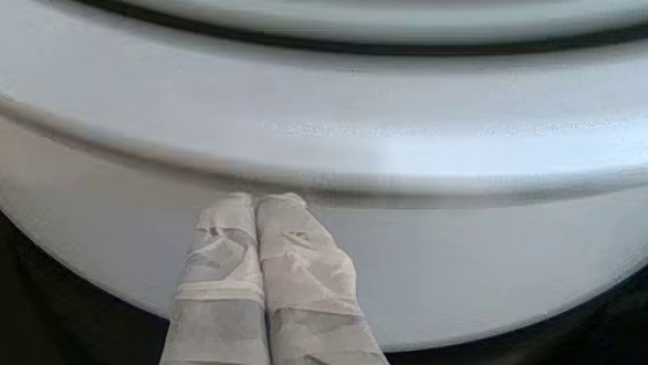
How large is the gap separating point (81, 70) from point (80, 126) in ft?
0.037

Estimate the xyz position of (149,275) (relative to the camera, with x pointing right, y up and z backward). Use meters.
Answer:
(-0.052, -0.028, -0.210)

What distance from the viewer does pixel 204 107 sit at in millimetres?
141

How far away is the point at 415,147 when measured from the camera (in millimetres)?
141

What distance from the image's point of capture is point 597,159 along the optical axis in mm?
144

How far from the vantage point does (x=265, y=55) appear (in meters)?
0.145

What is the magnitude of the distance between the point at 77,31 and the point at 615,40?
103 mm

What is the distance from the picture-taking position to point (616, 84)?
0.146 meters

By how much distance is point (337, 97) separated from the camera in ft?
0.465

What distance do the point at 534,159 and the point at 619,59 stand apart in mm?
25

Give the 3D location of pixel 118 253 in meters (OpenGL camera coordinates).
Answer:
(-0.059, -0.020, -0.204)

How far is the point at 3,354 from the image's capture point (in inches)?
8.98

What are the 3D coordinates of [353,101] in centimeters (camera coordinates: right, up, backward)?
(0.5, 1.5, -14.2)

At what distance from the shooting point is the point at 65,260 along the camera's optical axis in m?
0.227

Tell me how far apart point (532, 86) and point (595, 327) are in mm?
145

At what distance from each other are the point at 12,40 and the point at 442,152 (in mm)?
89

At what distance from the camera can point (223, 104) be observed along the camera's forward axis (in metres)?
0.141
